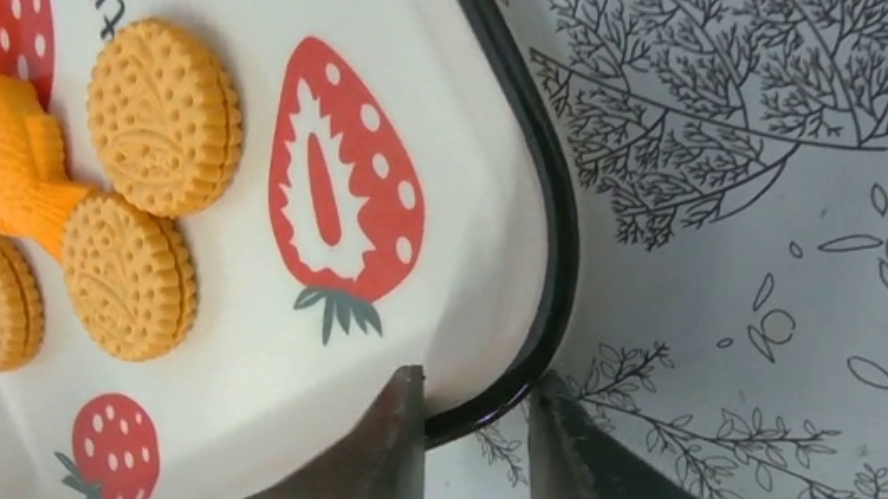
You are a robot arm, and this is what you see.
1. Which is it in the photo: is the strawberry tray @ (x=403, y=14) up or down from the cookies?
up
2. If you use the cookies as a reference, is the strawberry tray @ (x=403, y=14) on the left or the right in the photo?
right
3. Advancing 10 centimeters: do the gripper fingertips pass the strawberry tray @ (x=403, y=14)? Answer yes or no.
yes
